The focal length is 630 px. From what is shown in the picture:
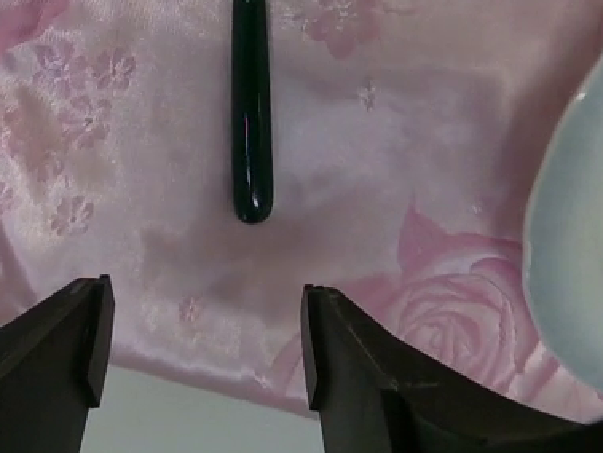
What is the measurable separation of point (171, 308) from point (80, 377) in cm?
11.7

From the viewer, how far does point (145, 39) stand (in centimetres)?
19.5

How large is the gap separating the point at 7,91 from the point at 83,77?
2.4cm

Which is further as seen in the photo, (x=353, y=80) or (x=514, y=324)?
(x=514, y=324)

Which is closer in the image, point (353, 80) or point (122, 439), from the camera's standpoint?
point (353, 80)

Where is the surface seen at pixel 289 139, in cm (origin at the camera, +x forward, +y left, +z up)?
(22.5, 0.5, 3.1)

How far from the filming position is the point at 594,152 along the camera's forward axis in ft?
0.717

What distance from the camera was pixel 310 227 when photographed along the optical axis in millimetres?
244

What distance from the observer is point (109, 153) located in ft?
0.685

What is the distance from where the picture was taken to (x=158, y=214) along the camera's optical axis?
22.4 cm

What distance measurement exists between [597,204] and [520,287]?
47 millimetres

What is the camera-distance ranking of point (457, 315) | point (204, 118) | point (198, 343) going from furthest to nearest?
point (457, 315)
point (198, 343)
point (204, 118)

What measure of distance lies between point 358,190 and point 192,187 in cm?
6.3

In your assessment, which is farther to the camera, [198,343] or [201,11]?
[198,343]

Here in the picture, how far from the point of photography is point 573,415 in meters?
0.322

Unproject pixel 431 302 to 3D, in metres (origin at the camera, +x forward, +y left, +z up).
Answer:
(0.274, -0.054, -0.032)

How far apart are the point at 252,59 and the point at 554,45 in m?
0.107

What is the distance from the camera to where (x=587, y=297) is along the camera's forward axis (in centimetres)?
25.1

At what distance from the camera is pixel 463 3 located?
21.5cm

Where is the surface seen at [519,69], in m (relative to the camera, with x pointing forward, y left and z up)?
(0.231, -0.076, 0.056)

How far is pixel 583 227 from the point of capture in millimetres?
238

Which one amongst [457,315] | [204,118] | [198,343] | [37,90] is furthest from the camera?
[457,315]

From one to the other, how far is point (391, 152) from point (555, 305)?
83mm
